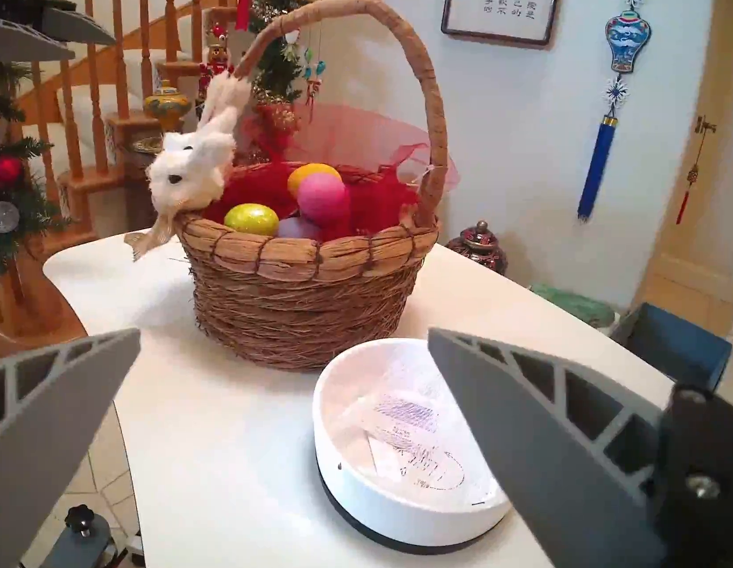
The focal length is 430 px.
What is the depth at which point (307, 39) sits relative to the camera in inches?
54.77

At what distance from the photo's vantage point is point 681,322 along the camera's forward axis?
1.427 metres

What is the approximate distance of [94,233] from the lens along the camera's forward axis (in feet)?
4.449

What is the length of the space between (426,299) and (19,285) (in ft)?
4.155

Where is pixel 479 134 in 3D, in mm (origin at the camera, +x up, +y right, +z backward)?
(530, 419, -1552)

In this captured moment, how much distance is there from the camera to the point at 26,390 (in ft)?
0.225

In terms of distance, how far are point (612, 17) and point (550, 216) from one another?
0.660 meters

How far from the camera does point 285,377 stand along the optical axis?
0.359 metres

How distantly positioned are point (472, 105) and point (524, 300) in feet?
3.956

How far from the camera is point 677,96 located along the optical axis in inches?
46.14

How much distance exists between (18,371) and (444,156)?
1.008ft

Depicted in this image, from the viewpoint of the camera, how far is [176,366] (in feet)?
1.134

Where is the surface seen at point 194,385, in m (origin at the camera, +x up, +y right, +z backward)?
(-0.084, -0.133, -0.333)

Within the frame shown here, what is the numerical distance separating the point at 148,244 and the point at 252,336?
0.115 m

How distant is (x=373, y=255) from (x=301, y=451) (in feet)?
0.471

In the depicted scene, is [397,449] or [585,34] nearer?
[397,449]

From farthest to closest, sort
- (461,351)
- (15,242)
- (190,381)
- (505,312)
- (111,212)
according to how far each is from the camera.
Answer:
(111,212), (15,242), (505,312), (190,381), (461,351)

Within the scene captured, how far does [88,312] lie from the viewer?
1.257 ft

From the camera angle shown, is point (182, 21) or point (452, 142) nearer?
point (182, 21)

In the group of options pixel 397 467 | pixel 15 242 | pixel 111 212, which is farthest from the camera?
pixel 111 212

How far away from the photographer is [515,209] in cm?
159.2

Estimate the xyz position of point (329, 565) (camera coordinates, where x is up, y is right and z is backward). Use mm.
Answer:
(-155, -17, -237)
